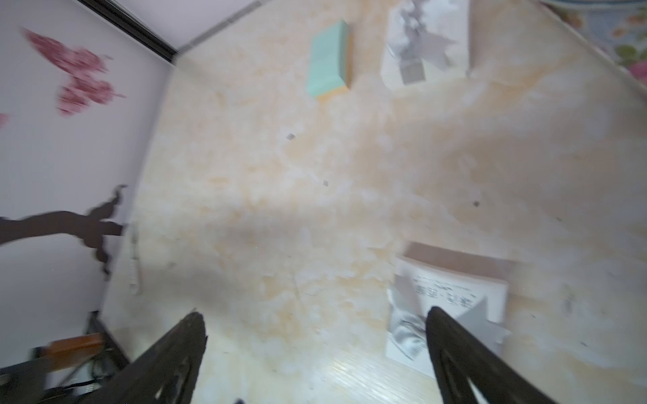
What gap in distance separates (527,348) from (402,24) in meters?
0.271

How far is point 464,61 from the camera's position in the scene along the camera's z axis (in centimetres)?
19.9

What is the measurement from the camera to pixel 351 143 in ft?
0.888

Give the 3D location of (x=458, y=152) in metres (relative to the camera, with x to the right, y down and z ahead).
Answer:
(0.131, -0.035, 0.207)

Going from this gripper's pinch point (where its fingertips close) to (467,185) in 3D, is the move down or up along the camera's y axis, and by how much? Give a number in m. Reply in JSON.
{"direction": "up", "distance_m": 0.058}

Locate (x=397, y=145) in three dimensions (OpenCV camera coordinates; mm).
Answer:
(87, -48, 239)

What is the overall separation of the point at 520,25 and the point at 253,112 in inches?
13.57

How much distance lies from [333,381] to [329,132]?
0.840ft

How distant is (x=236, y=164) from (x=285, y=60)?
0.180 meters

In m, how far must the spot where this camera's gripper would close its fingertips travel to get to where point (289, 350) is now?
0.197

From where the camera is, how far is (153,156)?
585 millimetres

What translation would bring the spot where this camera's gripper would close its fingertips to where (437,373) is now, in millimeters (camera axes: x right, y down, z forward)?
(48, 16, -5)

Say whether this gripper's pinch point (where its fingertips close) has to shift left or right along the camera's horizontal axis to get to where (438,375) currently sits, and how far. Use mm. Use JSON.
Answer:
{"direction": "right", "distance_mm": 48}

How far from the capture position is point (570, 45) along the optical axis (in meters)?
0.180

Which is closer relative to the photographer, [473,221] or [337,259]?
[473,221]

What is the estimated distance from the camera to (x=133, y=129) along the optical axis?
65.7 centimetres

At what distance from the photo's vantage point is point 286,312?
266 mm

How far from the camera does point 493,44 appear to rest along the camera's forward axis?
0.210m

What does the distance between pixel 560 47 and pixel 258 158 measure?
341 millimetres

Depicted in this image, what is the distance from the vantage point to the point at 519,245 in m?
0.171

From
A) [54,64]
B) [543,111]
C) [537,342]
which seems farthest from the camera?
[54,64]

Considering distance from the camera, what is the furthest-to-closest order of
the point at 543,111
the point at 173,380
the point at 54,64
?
the point at 54,64
the point at 543,111
the point at 173,380

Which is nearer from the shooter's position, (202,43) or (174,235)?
(174,235)

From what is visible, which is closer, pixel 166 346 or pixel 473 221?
pixel 166 346

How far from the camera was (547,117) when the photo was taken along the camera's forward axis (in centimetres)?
17.8

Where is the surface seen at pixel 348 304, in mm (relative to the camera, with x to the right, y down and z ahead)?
(34, 104, 230)
